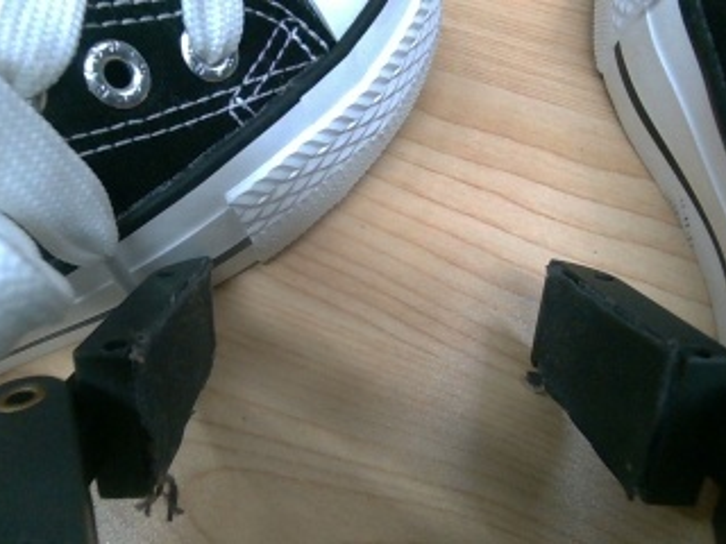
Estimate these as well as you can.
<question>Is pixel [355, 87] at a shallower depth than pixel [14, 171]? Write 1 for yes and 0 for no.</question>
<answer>0</answer>
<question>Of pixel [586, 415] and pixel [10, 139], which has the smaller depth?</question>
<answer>pixel [10, 139]</answer>
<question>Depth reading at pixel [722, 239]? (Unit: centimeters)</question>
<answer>11.1cm</answer>
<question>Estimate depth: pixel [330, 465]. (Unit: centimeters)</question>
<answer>9.6cm</answer>
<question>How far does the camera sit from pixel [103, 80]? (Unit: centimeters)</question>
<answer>7.6cm</answer>
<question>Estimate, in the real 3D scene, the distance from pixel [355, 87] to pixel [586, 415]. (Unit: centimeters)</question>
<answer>7.7cm</answer>
